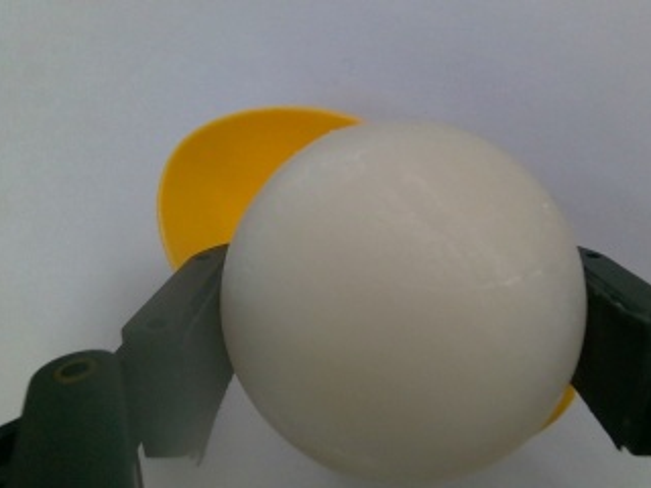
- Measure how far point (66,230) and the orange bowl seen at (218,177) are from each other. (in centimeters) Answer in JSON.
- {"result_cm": 10.5}
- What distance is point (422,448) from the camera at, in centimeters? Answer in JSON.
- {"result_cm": 6.6}
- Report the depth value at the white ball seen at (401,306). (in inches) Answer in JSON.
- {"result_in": 2.5}
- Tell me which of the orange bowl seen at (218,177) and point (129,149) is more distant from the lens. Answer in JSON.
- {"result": "point (129,149)"}
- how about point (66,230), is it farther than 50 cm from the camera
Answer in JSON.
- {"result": false}
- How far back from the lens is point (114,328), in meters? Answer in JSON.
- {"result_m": 0.193}
